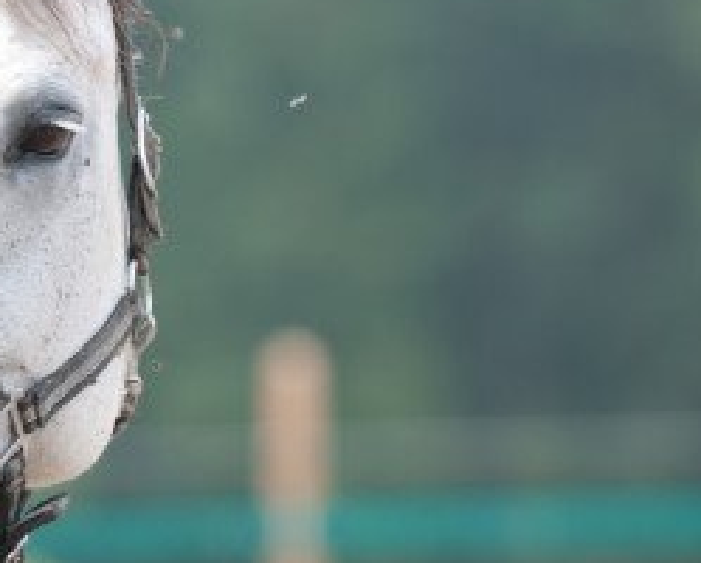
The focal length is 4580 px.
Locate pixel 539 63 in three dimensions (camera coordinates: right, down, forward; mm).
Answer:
(1821, -2107, 44271)

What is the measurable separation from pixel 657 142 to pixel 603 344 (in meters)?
2.29

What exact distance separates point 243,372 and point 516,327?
17.6 feet

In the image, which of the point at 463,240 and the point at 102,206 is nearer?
the point at 102,206

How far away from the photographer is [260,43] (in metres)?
42.5

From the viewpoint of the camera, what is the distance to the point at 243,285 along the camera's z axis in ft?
131

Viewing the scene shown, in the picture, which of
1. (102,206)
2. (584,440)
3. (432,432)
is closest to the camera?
(102,206)

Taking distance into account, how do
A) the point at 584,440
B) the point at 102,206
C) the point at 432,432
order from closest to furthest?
the point at 102,206
the point at 584,440
the point at 432,432

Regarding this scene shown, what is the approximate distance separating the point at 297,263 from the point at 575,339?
301 centimetres

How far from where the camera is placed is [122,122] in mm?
5052

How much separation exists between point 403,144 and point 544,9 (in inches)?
106

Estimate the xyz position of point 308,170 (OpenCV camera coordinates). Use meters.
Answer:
(-0.38, -1.01, 41.59)

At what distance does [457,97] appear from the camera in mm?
43720

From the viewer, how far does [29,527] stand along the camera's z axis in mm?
4574

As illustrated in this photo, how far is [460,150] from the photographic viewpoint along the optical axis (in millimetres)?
43414

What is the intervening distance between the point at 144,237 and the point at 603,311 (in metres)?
37.0

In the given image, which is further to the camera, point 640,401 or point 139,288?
point 640,401

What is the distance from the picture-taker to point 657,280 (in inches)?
1645

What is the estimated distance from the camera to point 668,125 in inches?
1698

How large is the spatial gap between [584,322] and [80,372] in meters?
37.5

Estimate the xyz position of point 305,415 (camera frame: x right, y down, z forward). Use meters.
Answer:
(-0.18, 0.53, 18.17)

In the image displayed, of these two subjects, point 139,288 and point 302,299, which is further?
point 302,299

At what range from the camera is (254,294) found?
39.8 m
